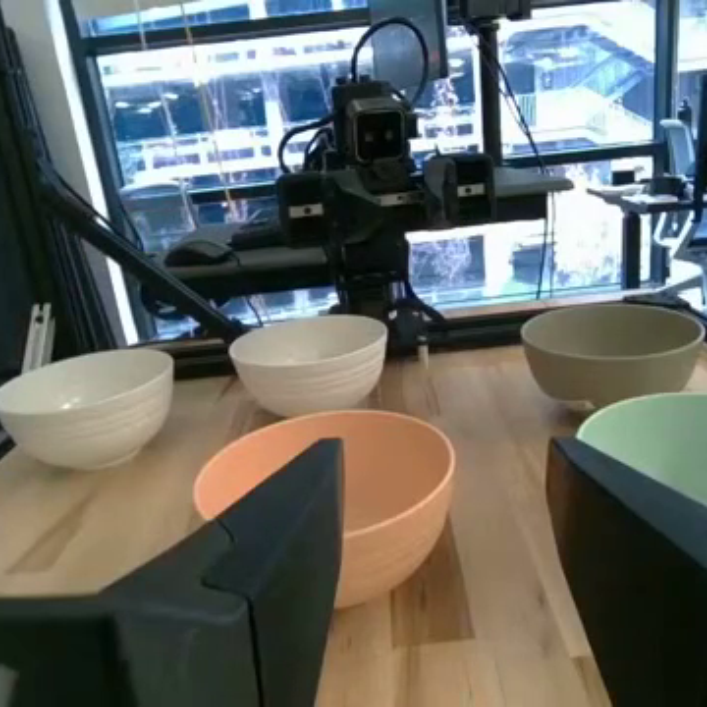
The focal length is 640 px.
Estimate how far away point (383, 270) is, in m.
0.726
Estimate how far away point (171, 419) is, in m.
0.648
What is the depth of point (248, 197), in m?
3.621
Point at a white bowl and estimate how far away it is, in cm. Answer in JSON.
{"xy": [81, 409], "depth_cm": 50.2}
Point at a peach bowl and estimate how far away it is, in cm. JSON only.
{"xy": [401, 454], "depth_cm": 41.5}
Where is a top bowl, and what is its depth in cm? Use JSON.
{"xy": [605, 342], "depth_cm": 61.2}
